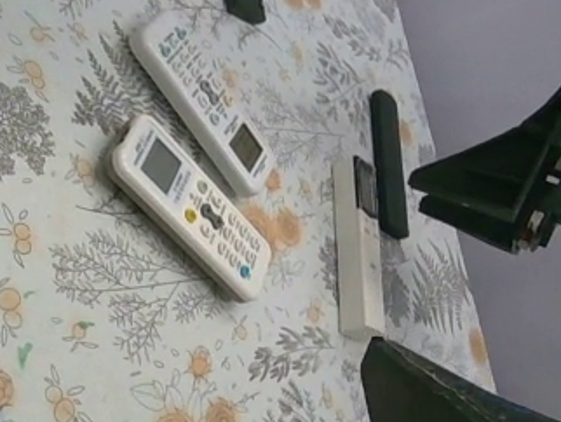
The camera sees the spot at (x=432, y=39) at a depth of 34.8 inches.
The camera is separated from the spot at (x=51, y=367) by 12.5 inches.
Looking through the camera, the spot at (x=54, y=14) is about 15.4 inches away.
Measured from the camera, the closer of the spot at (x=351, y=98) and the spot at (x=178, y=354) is the spot at (x=178, y=354).
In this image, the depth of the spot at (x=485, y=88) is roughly 33.1 inches.
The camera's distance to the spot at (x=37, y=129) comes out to 14.0 inches.
